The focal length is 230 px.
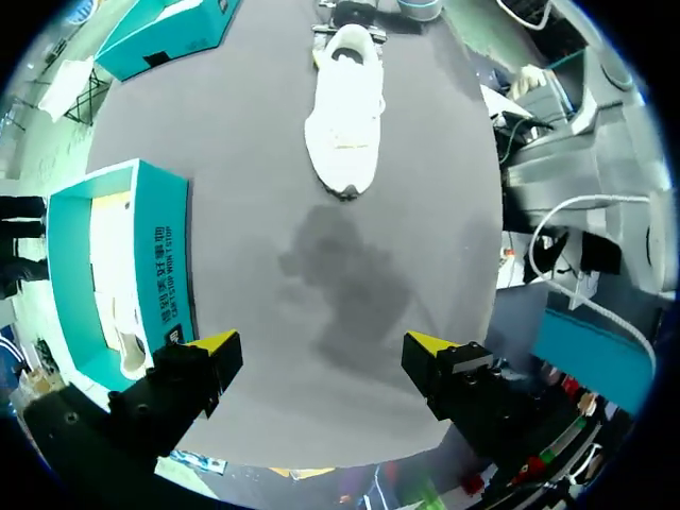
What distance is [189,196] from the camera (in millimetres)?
312

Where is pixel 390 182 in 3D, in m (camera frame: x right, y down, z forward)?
(0.097, -0.120, 0.354)

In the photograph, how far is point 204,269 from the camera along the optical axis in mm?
329

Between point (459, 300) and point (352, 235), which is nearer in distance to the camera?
point (352, 235)

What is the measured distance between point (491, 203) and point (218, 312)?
0.57 metres

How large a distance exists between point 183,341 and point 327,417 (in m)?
0.33

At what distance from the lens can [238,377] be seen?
1.168 feet

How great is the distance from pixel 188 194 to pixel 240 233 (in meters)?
0.12

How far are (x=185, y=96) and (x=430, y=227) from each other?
0.54 meters

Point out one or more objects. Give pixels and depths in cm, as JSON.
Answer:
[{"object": "sneaker", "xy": [344, 111], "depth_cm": 25.5}, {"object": "box", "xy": [160, 267], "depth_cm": 24.3}]

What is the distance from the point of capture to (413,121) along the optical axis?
34.7cm

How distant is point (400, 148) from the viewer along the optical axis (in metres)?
0.35

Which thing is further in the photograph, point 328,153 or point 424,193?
point 424,193

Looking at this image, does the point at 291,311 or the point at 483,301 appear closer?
the point at 291,311

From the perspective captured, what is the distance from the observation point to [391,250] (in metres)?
0.37

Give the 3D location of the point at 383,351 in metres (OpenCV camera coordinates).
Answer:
(0.094, 0.181, 0.386)

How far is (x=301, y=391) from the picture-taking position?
1.231 feet

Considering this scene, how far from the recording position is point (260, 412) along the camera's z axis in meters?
0.37
